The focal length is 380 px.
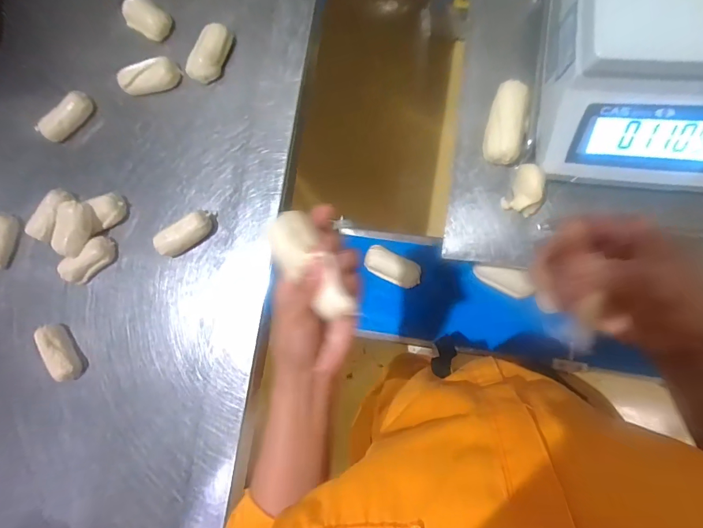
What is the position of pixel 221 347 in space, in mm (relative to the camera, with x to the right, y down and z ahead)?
(-196, 125, 578)

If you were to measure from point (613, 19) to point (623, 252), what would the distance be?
0.970 ft

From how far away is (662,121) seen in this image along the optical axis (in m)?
0.349

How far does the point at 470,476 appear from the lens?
0.648 feet

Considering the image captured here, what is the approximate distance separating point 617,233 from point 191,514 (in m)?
0.657

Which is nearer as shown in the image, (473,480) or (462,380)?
(473,480)

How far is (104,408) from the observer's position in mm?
606

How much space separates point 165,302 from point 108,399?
0.621 feet

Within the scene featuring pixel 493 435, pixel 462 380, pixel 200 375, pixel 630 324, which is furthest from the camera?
pixel 200 375

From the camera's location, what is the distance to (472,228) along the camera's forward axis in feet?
1.457

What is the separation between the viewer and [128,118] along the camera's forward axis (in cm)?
61.5

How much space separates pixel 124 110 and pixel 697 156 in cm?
74.6

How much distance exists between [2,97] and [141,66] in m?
0.471

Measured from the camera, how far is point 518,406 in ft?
0.778

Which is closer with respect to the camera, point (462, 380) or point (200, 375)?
point (462, 380)

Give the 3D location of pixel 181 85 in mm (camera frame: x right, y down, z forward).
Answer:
(-264, -276, 597)

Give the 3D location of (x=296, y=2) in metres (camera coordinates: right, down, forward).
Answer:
(-0.080, -0.383, 0.565)

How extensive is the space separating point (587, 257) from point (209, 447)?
0.575 metres

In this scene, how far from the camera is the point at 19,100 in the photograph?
32.78 inches

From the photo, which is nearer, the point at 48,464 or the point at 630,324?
the point at 630,324

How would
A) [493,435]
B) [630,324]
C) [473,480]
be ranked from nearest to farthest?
[473,480] → [493,435] → [630,324]

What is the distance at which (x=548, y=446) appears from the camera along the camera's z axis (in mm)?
204

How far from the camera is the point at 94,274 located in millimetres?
599
